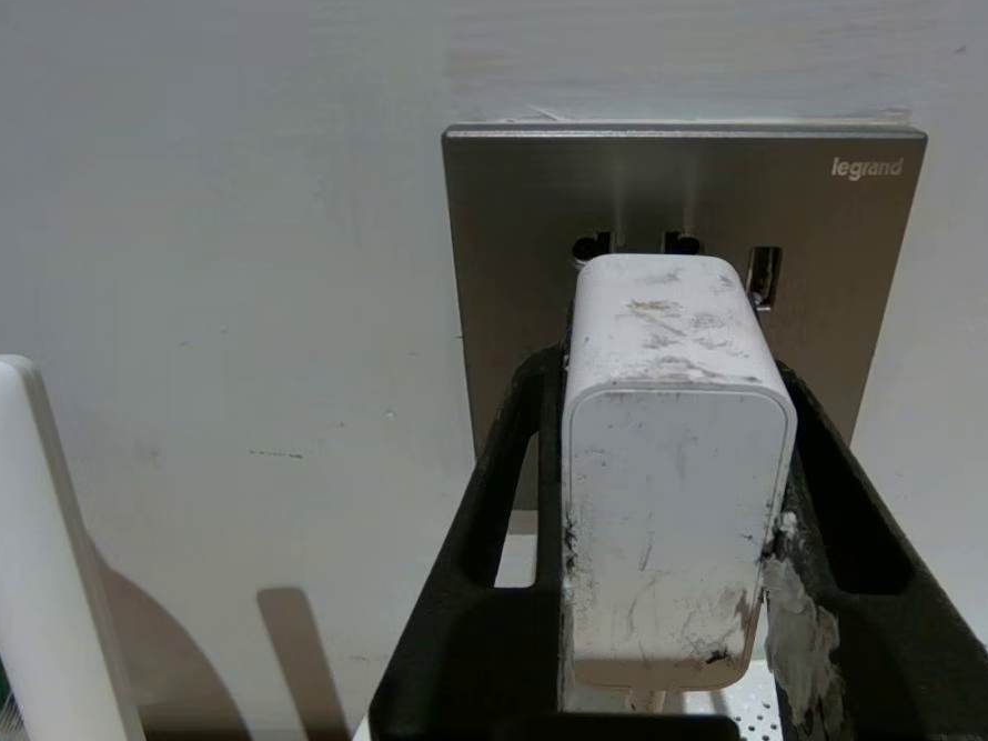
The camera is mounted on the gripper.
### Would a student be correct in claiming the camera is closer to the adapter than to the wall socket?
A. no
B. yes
B.

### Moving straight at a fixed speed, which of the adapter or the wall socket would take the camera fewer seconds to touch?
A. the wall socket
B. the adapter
B.

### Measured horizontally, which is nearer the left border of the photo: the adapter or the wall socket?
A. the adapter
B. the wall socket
A.

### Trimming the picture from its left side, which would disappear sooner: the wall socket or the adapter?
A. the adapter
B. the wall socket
A.

